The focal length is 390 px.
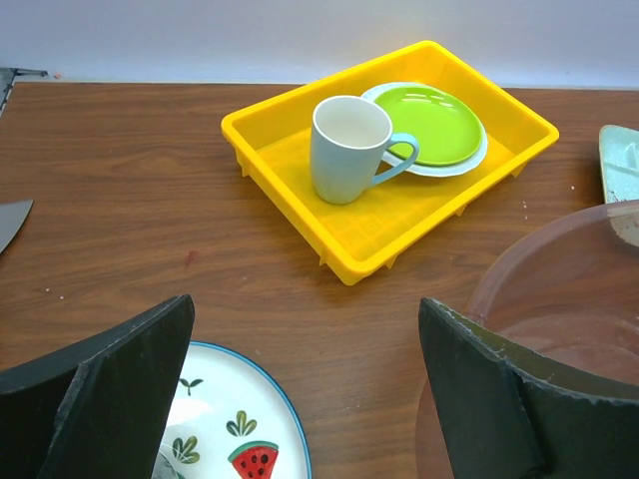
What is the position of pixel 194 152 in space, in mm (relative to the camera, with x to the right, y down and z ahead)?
(-166, -115, 490)

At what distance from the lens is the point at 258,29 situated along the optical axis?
1.799 ft

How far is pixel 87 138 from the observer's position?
48.0 centimetres

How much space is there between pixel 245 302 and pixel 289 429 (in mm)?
140

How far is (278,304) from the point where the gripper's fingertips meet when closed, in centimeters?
25.2

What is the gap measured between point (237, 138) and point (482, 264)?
31.6 centimetres

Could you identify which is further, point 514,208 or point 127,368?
point 514,208

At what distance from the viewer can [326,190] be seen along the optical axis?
44.6 cm

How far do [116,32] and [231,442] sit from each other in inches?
21.14

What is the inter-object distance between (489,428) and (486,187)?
394 millimetres

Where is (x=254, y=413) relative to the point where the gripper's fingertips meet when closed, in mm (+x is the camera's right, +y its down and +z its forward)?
(-46, 105, 145)

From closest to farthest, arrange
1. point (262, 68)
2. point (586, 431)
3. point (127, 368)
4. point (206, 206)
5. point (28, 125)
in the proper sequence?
point (586, 431) → point (127, 368) → point (206, 206) → point (28, 125) → point (262, 68)

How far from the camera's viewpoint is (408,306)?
1.350 feet

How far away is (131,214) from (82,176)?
0.08 m

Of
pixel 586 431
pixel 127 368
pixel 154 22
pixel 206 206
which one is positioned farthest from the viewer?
pixel 154 22

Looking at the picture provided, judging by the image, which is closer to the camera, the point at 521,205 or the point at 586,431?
the point at 586,431

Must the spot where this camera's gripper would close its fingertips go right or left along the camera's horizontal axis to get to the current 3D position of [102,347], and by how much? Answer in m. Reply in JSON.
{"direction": "left", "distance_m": 0.046}

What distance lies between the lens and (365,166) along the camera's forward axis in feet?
1.34

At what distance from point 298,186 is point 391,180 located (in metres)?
0.12

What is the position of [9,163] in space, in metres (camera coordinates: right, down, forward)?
(-0.366, -0.092, 0.445)

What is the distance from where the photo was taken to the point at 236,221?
442 mm

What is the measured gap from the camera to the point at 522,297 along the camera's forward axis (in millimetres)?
385

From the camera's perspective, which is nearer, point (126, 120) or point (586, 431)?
point (586, 431)

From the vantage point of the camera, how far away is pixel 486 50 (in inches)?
24.90

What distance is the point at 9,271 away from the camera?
376 mm

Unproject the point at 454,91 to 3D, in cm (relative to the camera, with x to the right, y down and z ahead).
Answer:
(19.7, -23.2, 59.2)

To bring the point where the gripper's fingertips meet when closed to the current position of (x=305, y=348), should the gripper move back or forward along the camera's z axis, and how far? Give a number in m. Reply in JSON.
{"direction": "forward", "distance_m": 0.225}
